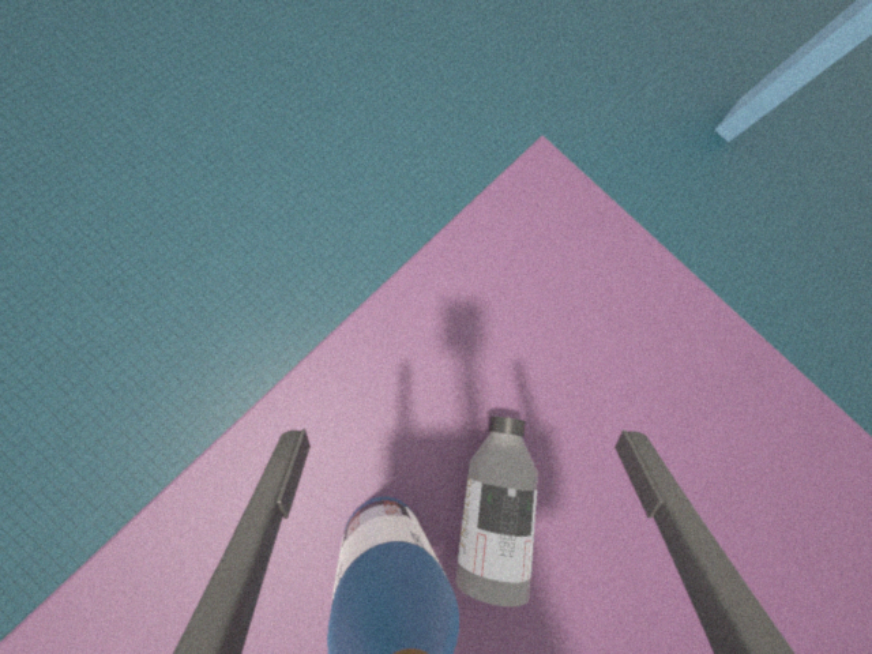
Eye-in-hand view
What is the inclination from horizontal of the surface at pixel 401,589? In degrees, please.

65 deg

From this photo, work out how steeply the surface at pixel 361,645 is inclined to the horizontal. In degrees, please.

65 deg

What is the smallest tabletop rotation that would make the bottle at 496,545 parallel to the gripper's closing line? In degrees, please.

82 deg

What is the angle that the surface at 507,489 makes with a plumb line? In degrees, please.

78 deg

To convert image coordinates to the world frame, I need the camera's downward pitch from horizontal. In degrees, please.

73 deg

